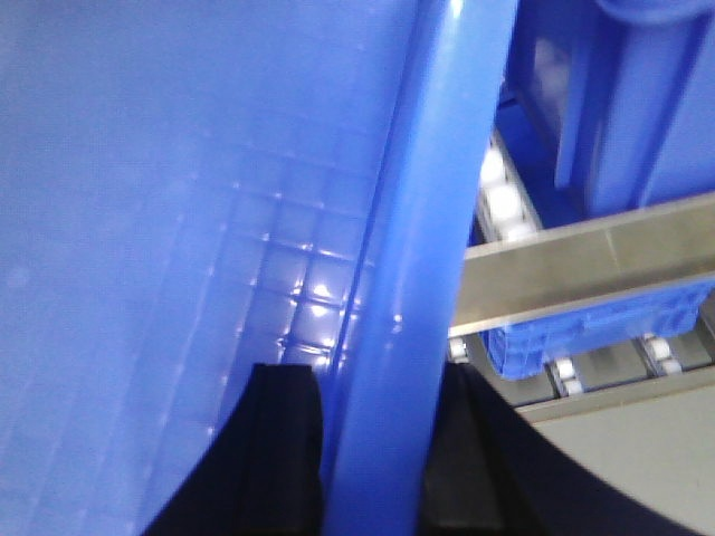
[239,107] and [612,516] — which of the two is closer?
[612,516]

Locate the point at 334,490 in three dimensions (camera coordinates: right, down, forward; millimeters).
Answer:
(-4, 38, 87)

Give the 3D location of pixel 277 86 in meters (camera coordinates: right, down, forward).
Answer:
(-0.042, -0.085, 0.288)

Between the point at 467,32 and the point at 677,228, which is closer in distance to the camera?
the point at 467,32

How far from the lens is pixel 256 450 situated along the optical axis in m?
0.08

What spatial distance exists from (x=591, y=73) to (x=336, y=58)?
0.433 ft

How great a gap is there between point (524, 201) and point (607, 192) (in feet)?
0.24

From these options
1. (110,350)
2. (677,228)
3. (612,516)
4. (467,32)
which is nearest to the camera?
(612,516)

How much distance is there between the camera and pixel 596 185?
328mm

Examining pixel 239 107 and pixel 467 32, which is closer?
pixel 467 32

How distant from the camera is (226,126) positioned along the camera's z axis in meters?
0.27

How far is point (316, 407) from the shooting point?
0.308ft

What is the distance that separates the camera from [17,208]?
0.938 ft

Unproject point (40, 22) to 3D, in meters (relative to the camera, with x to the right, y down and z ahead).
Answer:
(-0.186, -0.134, 0.326)

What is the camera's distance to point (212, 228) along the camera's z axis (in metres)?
0.26

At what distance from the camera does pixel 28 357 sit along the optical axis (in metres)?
0.26

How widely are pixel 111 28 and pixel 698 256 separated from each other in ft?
1.24

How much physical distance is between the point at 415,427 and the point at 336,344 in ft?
0.54

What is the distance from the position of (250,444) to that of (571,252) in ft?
1.01

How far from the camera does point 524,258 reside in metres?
0.35

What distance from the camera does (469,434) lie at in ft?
0.29

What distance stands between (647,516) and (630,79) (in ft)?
0.81

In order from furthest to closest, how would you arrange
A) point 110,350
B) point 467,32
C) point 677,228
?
point 677,228, point 110,350, point 467,32
